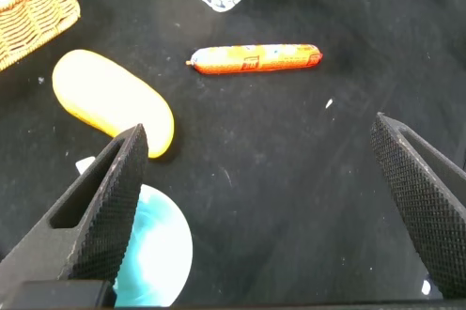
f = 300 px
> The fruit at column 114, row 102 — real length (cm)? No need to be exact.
11
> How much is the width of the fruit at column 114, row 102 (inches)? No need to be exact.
2
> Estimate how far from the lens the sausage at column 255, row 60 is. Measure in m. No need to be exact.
0.34
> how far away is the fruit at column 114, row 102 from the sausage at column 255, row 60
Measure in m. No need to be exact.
0.16
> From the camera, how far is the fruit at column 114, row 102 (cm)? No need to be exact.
25
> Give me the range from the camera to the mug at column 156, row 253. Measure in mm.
249
